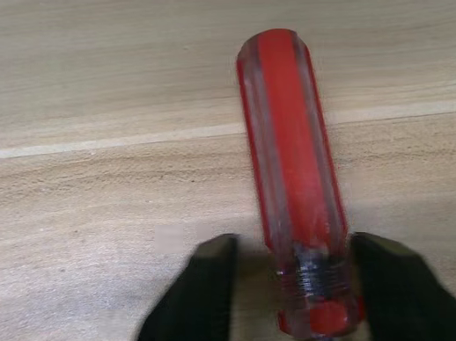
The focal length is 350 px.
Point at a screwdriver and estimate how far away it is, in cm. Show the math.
Pixel: (304, 219)
Edge pixels: (263, 232), (345, 219)
Apparent span = √((345 - 263)² + (232 - 219)²) = 83 px
Actual span ≈ 2.4 cm
Depth = focal length · actual span / apparent span = 350 · 2.4 / 83 = 10.1 cm
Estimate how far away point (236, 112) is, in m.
0.124
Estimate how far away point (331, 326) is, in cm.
8.7
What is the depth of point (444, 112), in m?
0.120
